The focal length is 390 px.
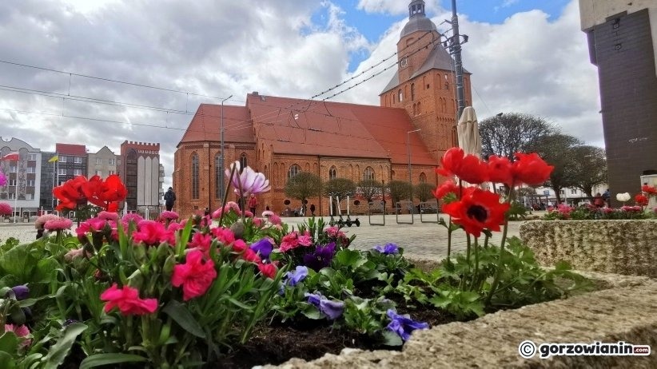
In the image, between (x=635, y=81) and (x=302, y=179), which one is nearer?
(x=635, y=81)

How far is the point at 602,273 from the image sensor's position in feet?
7.29

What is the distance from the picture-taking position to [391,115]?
189 feet

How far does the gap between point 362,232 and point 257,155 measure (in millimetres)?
37446

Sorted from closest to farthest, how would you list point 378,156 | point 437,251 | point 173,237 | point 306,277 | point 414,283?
point 173,237 → point 306,277 → point 414,283 → point 437,251 → point 378,156

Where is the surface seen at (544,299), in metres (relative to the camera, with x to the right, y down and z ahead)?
(0.95, 0.51, 1.73)

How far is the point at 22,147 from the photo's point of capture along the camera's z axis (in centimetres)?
6731

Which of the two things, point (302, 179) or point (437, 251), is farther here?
point (302, 179)

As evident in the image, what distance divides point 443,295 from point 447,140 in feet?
181

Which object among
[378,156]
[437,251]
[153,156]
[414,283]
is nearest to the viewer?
[414,283]

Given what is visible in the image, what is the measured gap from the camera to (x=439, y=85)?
5184 cm

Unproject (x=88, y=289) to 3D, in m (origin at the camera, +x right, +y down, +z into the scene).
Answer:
(-0.74, 0.32, 1.21)

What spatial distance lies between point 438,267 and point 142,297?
204cm

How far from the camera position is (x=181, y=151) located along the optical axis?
156 ft

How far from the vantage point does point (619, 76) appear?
19.5 metres

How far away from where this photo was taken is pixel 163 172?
231 feet

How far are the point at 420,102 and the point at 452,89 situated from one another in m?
4.70

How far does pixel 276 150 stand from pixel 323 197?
7.93 meters

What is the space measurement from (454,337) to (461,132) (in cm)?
865

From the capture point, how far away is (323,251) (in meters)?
2.28

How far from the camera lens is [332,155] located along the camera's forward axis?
48781 mm

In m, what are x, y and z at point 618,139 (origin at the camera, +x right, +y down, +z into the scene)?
(14.46, -2.25, 19.62)

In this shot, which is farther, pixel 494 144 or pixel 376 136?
pixel 376 136
